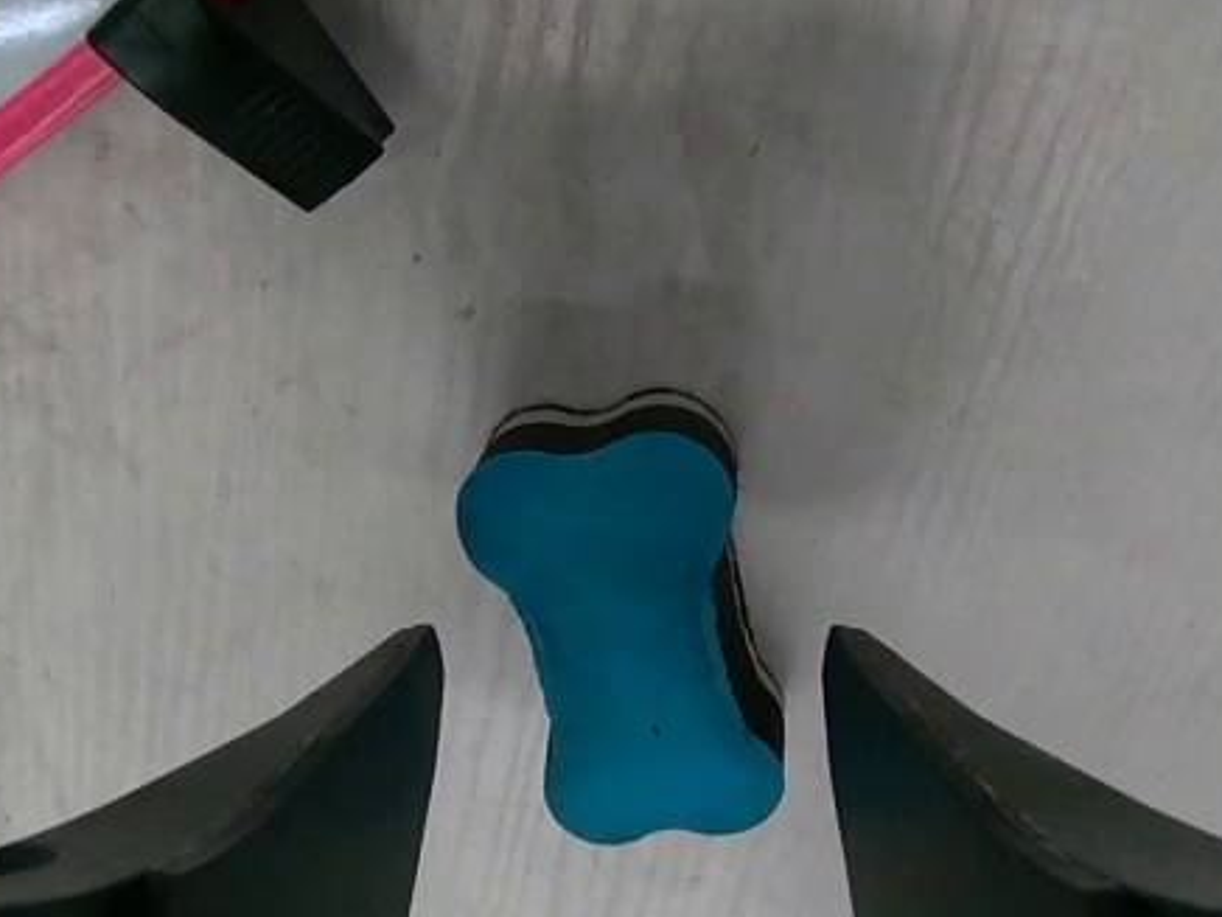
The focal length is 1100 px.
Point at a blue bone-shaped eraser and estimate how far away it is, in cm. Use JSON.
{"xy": [612, 573], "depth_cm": 15.7}
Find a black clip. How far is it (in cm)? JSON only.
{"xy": [242, 82], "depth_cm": 11.7}
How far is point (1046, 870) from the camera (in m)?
0.073
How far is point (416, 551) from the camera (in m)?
0.181
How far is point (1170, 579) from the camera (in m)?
0.171
